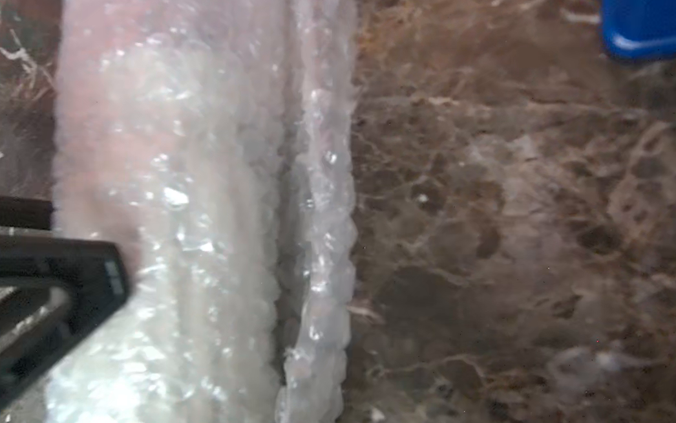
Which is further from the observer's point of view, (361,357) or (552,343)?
(361,357)

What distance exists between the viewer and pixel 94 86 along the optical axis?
11.5cm

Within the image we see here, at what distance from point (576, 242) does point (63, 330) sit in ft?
0.403

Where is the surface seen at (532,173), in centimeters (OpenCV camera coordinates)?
(4.8, -0.9, 11.7)

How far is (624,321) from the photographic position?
10.5 cm

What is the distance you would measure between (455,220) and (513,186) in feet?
0.054

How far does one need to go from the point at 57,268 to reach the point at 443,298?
0.100 m

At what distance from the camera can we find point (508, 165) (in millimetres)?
120

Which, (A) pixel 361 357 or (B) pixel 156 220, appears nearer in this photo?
(B) pixel 156 220

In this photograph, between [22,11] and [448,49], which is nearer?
[448,49]

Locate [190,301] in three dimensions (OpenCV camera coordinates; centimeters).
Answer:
(-3.7, 2.1, 10.4)

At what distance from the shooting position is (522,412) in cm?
11.2

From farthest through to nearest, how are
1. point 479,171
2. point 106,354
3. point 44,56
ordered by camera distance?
1. point 44,56
2. point 479,171
3. point 106,354

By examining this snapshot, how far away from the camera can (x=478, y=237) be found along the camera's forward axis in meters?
0.122

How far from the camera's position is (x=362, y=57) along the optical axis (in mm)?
145

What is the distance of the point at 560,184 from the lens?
4.49 inches

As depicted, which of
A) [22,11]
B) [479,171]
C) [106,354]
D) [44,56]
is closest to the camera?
[106,354]

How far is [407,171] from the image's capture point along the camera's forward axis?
0.439ft

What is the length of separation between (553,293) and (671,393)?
0.027 metres

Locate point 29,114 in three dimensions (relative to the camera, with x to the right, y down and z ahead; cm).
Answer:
(-21.1, -6.2, 27.2)

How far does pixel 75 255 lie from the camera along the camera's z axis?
3.70 inches

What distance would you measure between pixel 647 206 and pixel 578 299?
0.024 m

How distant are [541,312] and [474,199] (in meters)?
0.031
